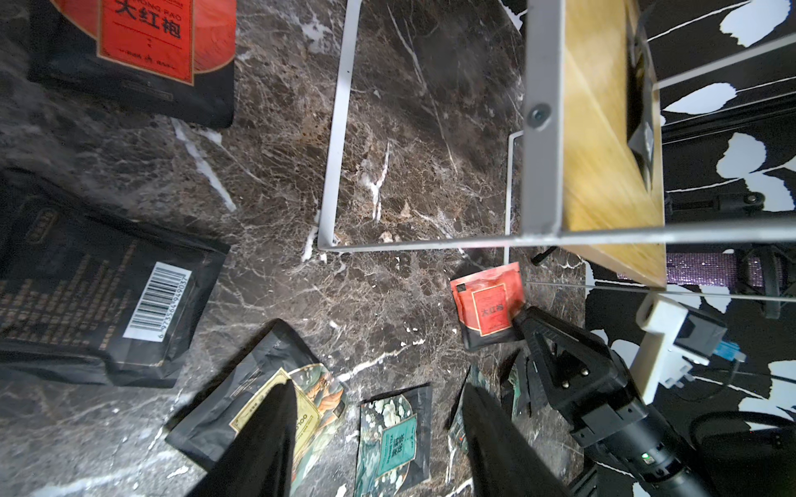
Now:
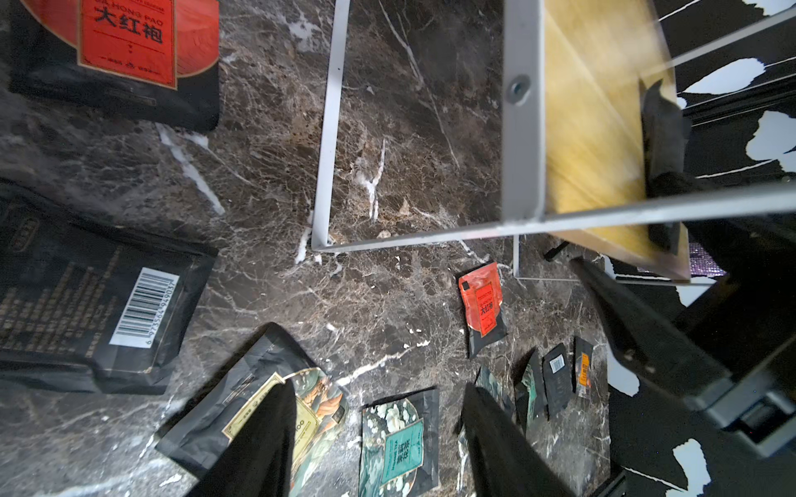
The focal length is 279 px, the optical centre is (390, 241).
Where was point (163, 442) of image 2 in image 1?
[172, 434]
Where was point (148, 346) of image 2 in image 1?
[160, 339]
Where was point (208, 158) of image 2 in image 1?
[221, 154]
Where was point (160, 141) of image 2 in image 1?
[175, 136]
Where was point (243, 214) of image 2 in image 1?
[253, 212]
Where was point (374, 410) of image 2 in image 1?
[372, 405]
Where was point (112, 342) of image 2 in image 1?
[125, 335]
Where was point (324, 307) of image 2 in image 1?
[328, 304]
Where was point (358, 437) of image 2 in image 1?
[356, 432]
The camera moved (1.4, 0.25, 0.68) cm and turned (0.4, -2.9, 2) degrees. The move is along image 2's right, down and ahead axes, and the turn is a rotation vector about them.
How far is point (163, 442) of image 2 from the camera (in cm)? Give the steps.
In image 1: (172, 434)
Lens distortion: small, but non-square pixels can throw off triangulation
Depth by eye ≈ 14.1 cm
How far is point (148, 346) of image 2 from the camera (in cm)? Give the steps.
In image 1: (160, 339)
Lens distortion: small
With the camera's turn undone = (160, 339) rotated by (-0.4, 2.9, -2) degrees = (186, 345)
Parallax in x = 186 - 148 = 38 px
Pixels from centre = 186 - 390 = -204 px
Depth = (focal length × move right - pixels from centre × move ahead) / parallax = (279 × 1.4 - (-204) × 0.68) / 38 = (390.6 - (-138.72)) / 38 = 529.32 / 38 = 13.9 cm
